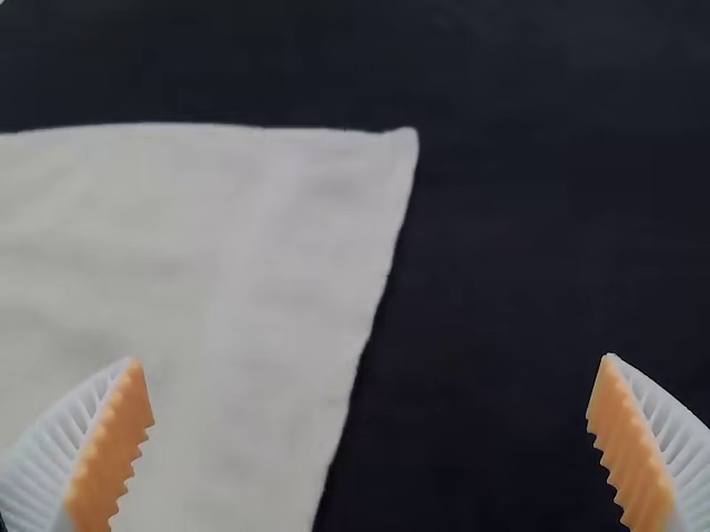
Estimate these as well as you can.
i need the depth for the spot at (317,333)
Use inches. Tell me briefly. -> 11.1 inches, roughly.
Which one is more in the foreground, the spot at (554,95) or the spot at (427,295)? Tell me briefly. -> That would be the spot at (427,295).
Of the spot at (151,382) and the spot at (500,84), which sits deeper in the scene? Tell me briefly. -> The spot at (500,84) is farther.
